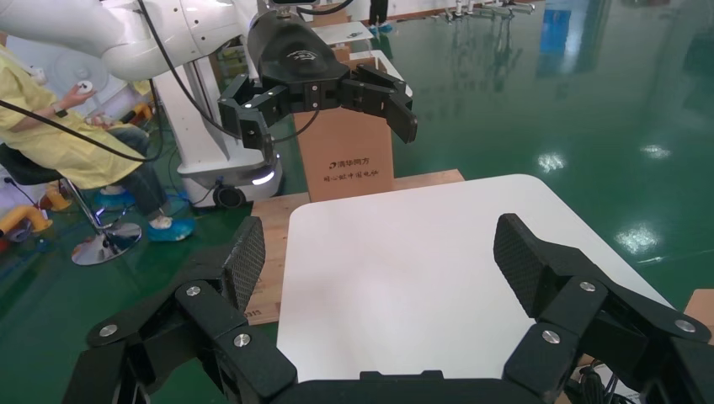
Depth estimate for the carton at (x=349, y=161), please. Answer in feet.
5.0 ft.
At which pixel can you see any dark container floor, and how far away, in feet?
I can't tell, because I don't see any dark container floor.
